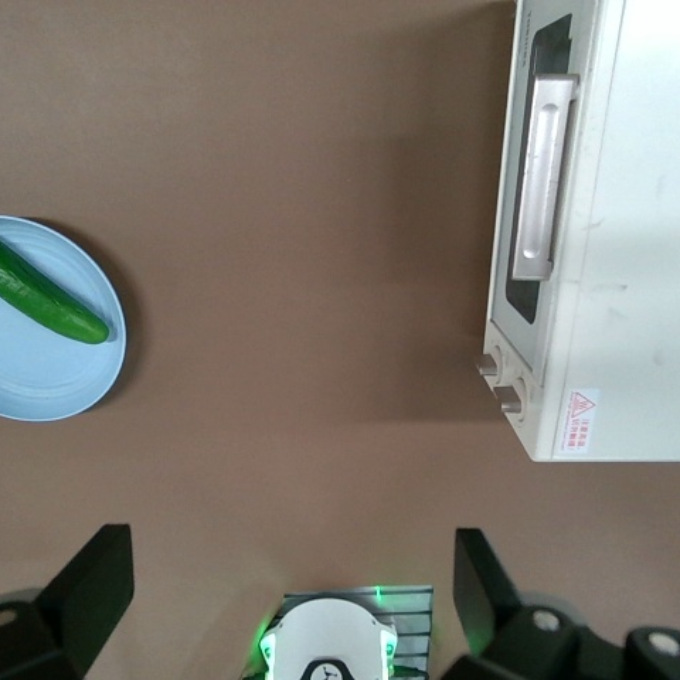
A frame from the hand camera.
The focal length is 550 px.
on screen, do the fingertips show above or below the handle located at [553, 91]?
below
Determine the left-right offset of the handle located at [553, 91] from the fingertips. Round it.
14 cm right
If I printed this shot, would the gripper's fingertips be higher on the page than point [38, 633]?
yes
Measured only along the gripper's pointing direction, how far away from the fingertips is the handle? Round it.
21 cm
